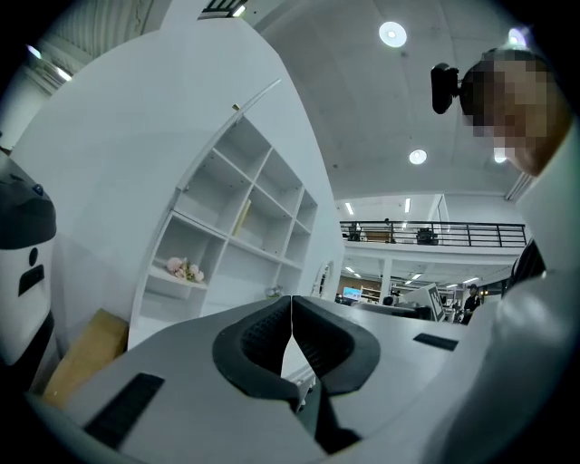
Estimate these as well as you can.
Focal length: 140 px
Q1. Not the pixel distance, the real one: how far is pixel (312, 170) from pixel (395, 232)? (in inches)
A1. 154.0 inches.

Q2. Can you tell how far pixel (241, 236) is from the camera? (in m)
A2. 0.949 meters.

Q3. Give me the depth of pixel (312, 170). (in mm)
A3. 1707 millimeters.

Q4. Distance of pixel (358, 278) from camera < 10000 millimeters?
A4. Yes.

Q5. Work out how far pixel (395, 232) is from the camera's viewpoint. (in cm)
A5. 382.5 centimeters.

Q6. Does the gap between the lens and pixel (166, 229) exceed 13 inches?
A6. Yes.

